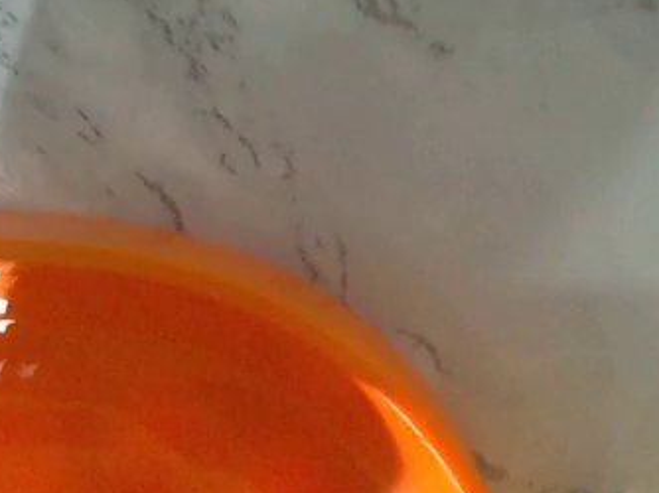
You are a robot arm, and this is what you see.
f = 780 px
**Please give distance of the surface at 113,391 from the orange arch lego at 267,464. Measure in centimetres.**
1.8 cm

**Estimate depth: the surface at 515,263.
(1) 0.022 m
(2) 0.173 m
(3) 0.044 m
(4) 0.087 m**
(4) 0.087 m

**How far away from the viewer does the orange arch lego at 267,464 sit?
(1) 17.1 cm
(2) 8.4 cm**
(2) 8.4 cm

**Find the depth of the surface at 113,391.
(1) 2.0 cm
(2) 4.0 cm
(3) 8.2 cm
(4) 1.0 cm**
(3) 8.2 cm

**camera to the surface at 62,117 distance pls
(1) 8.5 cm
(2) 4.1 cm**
(1) 8.5 cm

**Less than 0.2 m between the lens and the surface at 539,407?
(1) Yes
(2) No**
(1) Yes

